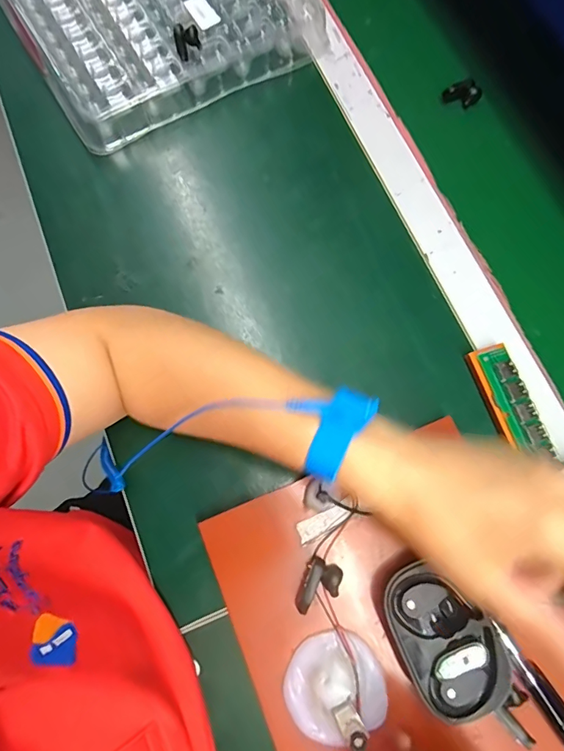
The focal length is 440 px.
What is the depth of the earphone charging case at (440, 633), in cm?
27.8
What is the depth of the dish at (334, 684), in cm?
27.9
